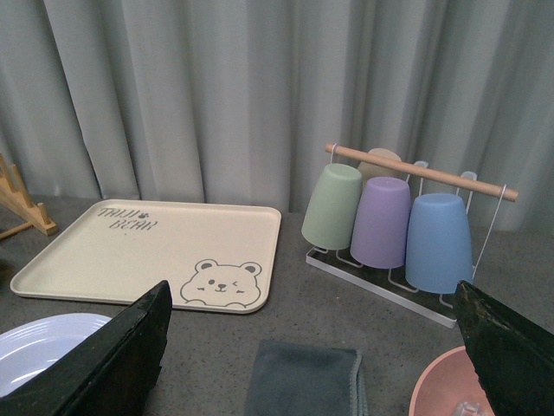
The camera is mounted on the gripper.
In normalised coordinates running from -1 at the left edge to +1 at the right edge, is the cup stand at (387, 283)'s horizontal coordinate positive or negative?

Positive

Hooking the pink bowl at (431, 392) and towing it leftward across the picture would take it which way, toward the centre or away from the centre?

Toward the centre

